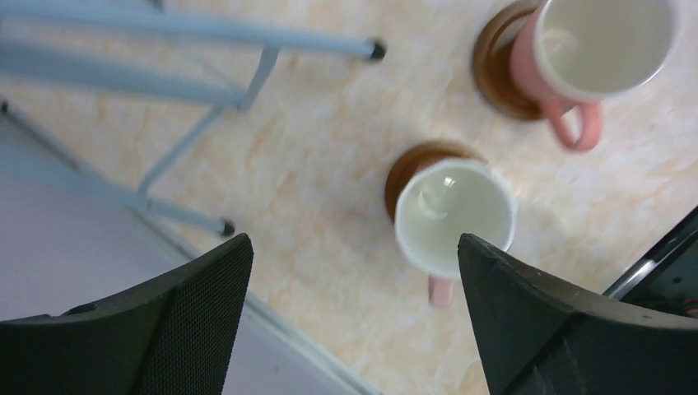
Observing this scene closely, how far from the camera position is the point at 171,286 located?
3.47 inches

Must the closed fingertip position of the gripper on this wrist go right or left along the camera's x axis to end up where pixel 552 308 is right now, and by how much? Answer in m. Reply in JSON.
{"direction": "right", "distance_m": 0.044}

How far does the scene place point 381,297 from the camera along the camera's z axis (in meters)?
0.392

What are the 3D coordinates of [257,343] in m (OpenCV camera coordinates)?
(-0.115, 0.172, 0.418)

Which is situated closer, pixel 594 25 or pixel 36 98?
pixel 594 25

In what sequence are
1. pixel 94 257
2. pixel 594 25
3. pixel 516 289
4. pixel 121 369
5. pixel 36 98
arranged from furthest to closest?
pixel 36 98
pixel 94 257
pixel 594 25
pixel 516 289
pixel 121 369

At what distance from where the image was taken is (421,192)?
35.4cm

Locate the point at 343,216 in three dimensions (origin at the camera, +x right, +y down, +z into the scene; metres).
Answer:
(-0.012, 0.021, 0.383)

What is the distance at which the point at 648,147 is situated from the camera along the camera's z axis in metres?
0.325

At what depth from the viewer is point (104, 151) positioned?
417 mm

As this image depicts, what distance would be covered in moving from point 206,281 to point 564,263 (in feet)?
1.183

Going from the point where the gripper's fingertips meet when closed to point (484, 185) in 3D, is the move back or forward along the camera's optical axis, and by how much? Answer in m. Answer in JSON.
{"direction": "forward", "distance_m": 0.108}

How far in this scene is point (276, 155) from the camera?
383 mm

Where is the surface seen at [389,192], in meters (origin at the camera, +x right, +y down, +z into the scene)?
(0.035, -0.005, 0.360)

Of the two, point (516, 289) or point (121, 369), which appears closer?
point (121, 369)

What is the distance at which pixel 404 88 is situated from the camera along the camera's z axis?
35.0 centimetres

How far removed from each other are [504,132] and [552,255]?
134mm

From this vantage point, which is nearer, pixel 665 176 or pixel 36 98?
pixel 665 176

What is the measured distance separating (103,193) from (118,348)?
1.489ft

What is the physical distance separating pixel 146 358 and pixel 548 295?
0.091 m

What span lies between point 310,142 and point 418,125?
4.43 inches

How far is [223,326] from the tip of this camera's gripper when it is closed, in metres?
0.059

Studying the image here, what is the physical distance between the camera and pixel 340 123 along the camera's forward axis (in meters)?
0.366

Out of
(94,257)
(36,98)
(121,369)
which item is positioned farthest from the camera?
(36,98)

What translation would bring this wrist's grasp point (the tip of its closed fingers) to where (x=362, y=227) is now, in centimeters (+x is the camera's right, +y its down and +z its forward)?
(0.8, 1.3, 23.2)

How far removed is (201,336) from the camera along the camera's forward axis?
0.100 meters

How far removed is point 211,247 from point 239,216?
54 millimetres
